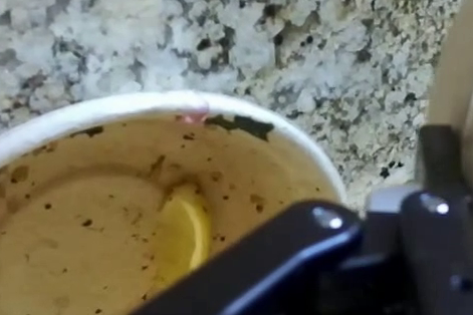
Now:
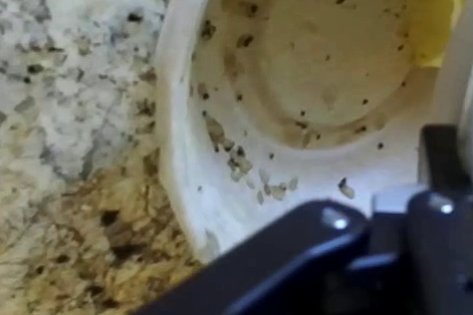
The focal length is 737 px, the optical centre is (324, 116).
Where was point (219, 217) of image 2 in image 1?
out of view
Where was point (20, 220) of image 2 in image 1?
out of view
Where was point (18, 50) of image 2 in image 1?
out of view
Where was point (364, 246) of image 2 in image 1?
on the gripper
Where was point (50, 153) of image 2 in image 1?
out of view
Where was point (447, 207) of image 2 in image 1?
on the gripper
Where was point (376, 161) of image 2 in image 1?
out of view
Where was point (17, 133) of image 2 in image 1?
out of view
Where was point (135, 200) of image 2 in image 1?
out of view
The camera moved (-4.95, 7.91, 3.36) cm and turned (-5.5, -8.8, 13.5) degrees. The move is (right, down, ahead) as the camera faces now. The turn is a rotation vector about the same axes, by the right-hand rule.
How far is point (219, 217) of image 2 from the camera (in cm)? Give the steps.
Same point in image 1: out of view, so can't triangulate
Estimated depth ≈ 25.7 cm
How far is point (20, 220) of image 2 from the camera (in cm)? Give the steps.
Same point in image 1: out of view, so can't triangulate
Estimated depth ≈ 26.8 cm
